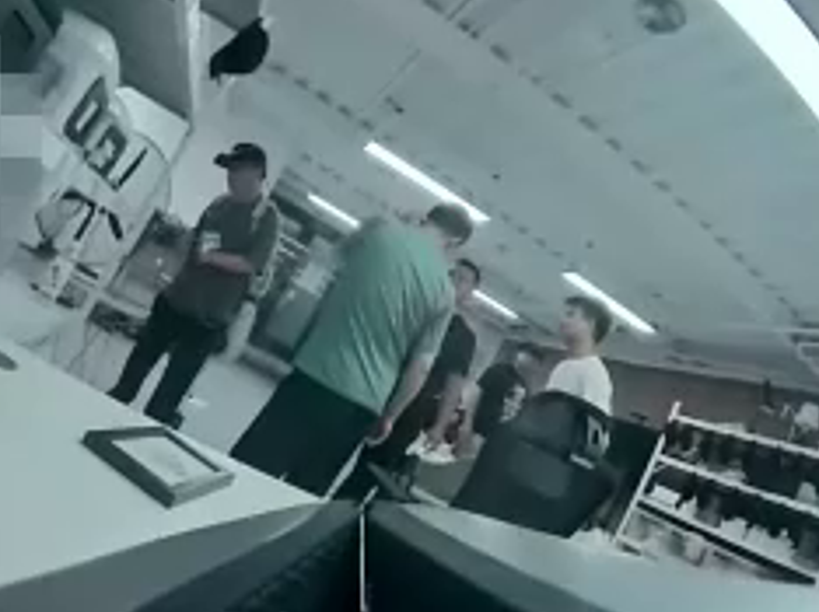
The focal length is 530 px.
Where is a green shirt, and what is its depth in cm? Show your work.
Pixel: (383, 312)
Edges: (345, 397), (423, 229)
Size in the image = √((423 − 345)² + (397 − 229)²) = 185 px
Real size ≈ 64.3 cm
Depth = focal length × real size ÷ size in the image = 530 × 64.3 ÷ 185 = 184.2 cm
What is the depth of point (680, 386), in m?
4.600
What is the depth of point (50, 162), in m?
0.784
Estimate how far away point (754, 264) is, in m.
3.456
